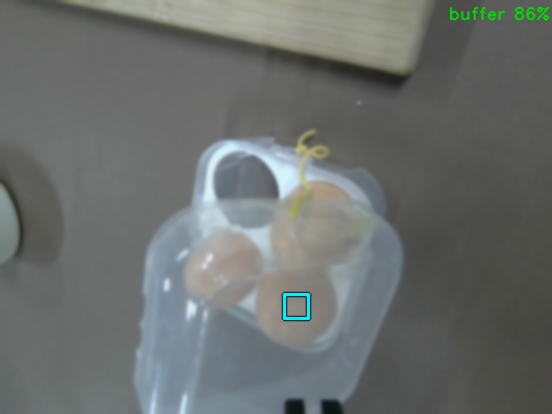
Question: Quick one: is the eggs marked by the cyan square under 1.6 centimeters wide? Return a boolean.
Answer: False

